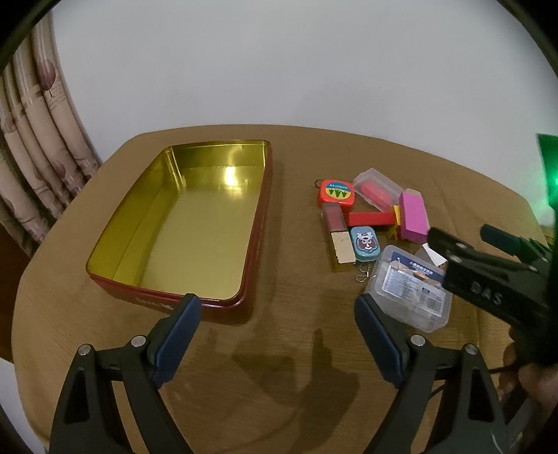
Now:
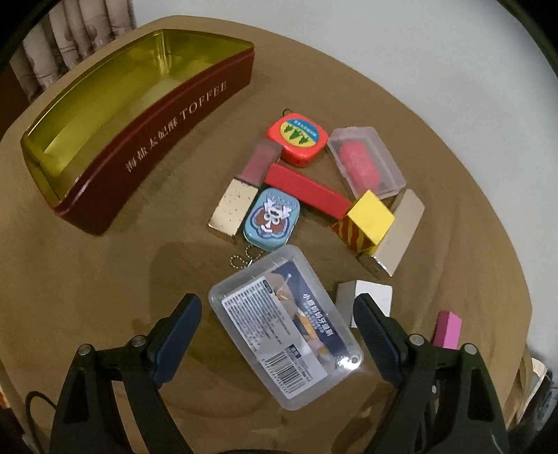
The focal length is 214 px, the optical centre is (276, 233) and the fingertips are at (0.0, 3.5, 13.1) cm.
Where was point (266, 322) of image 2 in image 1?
[406, 285]
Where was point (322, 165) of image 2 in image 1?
[358, 204]
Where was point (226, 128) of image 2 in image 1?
[290, 208]
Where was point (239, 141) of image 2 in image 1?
[305, 213]
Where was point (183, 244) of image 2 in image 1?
[321, 288]
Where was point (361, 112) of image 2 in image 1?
[349, 159]
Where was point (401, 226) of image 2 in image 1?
[417, 211]
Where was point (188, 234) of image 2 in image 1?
[320, 281]
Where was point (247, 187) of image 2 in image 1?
[342, 233]
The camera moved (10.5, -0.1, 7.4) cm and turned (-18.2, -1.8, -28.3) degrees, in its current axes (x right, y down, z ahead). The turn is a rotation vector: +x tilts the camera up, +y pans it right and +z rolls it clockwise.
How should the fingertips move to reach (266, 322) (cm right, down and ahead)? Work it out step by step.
Same point in image 1: (406, 285)
Lens distortion: too large to triangulate
Depth ≈ 12.5 cm
Right of the camera ≈ -0.7 cm
Down from the camera ≈ 5.5 cm
Offset = (right, down, depth) − fingertips = (-0.7, 5.5, 12.5) − (0.0, 3.5, 13.1) = (-0.7, 2.0, -0.6) cm
Is that point where the fingertips would close? maybe
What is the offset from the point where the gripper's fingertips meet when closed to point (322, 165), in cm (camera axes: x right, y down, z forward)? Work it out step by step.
Same point in image 1: (358, 204)
Lens distortion: small
Without the rotation = (358, 204) rotated by (18.2, 1.8, 28.3) degrees = (393, 181)
Disparity in x = 393 − 322 = 71 px
Pixels from centre = 393 − 276 = 117 px
Depth = (focal length × move right − pixels from centre × move ahead) ÷ disparity = (214 × 10.5 − 117 × 7.4) ÷ 71 = (2247 − 865.8) ÷ 71 = 1381.2 ÷ 71 = 19.5 cm
Right of the camera ≈ 4.3 cm
Down from the camera ≈ -6.6 cm
Offset = (right, down, depth) − fingertips = (4.3, -6.6, 19.5) − (0.0, 3.5, 13.1) = (4.3, -10.1, 6.4) cm
Is that point where the fingertips would close? no
